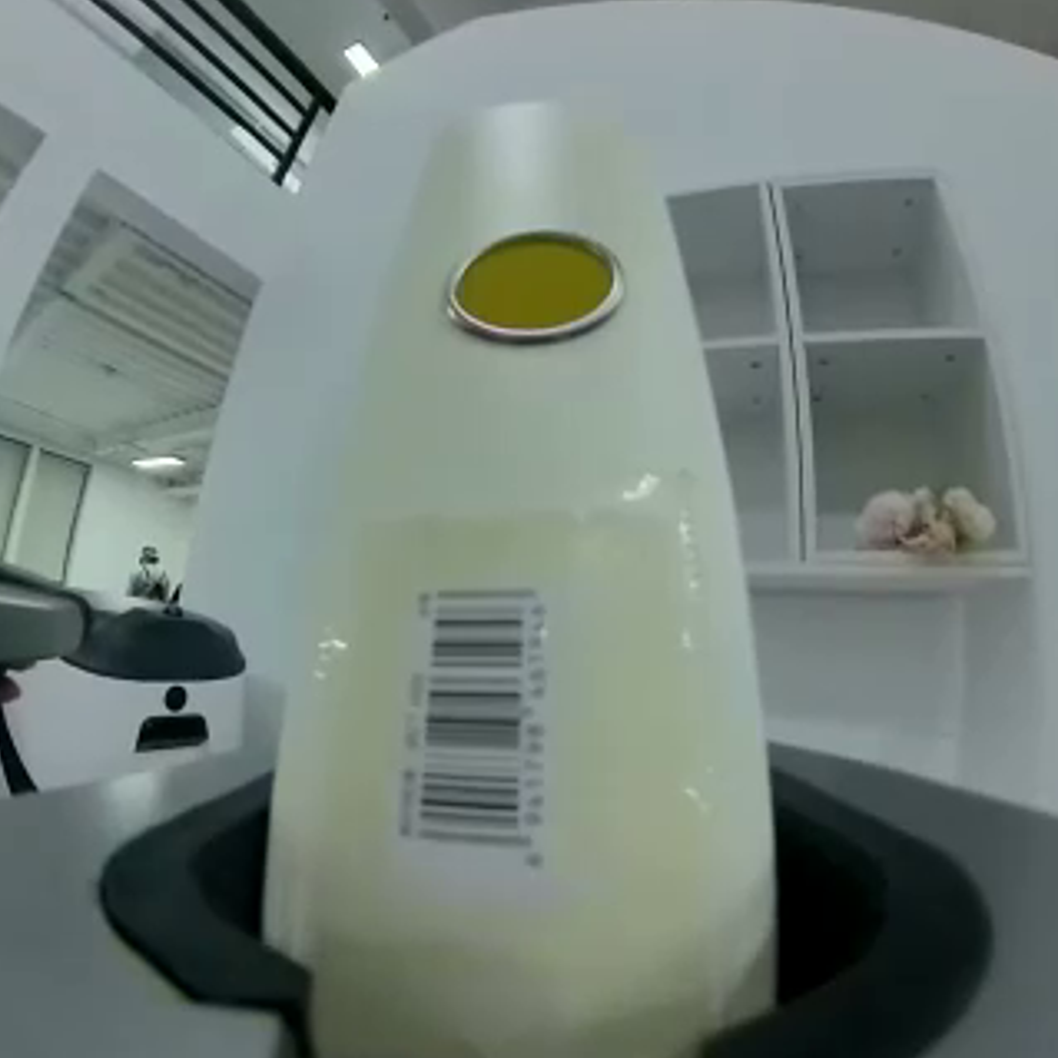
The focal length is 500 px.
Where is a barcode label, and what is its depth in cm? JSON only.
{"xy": [475, 698], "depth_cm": 6.3}
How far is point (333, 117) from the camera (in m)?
2.117
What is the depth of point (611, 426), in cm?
8.4
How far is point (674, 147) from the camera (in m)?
1.084
